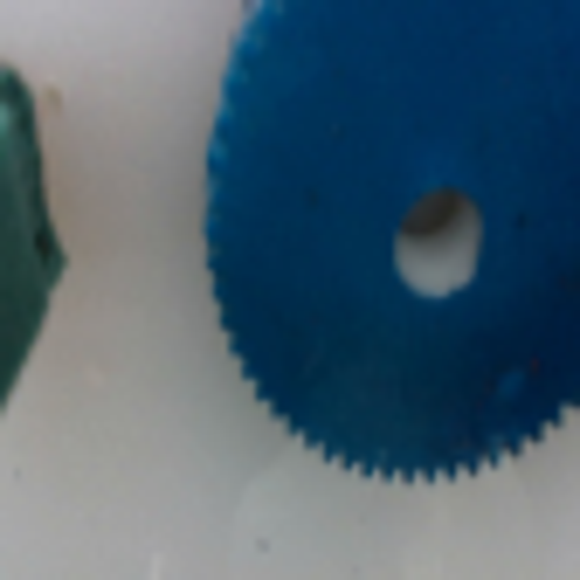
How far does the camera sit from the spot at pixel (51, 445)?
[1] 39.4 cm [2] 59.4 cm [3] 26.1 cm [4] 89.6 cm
[3] 26.1 cm
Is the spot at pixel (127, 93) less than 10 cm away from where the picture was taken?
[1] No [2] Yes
[1] No
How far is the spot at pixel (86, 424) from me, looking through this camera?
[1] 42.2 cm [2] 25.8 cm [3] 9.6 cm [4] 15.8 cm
[2] 25.8 cm
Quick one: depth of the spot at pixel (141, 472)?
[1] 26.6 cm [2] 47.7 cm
[1] 26.6 cm
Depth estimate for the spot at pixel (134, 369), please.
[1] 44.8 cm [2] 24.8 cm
[2] 24.8 cm
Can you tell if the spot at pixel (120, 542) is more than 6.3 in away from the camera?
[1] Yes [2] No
[1] Yes
